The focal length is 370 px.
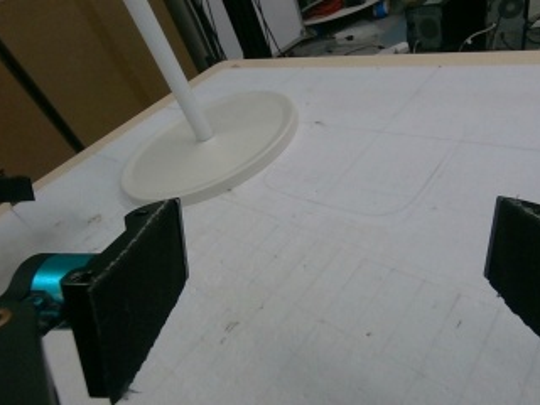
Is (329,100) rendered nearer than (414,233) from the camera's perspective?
No

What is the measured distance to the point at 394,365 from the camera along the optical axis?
169mm

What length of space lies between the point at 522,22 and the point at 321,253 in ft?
5.493

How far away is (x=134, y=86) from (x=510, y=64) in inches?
74.70

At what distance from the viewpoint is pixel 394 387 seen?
0.162m

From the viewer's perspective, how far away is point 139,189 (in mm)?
384

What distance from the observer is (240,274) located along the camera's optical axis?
253 mm

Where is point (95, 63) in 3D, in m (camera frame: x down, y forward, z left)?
(-0.659, 1.788, 0.822)

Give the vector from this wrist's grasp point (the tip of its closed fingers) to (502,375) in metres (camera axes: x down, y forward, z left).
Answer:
(0.067, 0.037, -0.082)

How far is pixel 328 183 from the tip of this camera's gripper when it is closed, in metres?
0.186

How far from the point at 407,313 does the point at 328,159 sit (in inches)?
6.49

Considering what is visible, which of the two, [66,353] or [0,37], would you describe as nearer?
[66,353]

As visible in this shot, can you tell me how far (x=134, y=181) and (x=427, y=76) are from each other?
1.076 feet

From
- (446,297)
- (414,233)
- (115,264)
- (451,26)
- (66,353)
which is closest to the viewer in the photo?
(115,264)

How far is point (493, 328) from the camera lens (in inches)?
6.43

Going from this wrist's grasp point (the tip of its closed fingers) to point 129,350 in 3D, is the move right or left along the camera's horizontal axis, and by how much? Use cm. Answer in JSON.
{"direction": "left", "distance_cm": 4.4}

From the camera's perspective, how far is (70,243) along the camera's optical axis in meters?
0.374

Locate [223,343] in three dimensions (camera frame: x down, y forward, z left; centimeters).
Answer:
(8.2, 21.6, 2.7)

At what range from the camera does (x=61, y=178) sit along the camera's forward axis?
0.521m

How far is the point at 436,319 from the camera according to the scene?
6.98 inches

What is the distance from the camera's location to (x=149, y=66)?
1939 mm

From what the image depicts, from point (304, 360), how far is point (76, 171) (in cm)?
45.1

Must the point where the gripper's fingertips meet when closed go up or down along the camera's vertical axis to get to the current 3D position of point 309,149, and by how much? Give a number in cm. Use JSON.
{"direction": "up", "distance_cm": 5.6}

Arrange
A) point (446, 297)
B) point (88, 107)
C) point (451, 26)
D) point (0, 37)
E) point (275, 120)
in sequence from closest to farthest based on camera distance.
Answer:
point (446, 297)
point (275, 120)
point (451, 26)
point (0, 37)
point (88, 107)

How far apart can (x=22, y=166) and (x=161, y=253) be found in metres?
1.985

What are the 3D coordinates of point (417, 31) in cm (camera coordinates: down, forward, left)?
(-72.6, 150.3, -62.6)

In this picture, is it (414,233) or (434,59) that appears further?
(434,59)
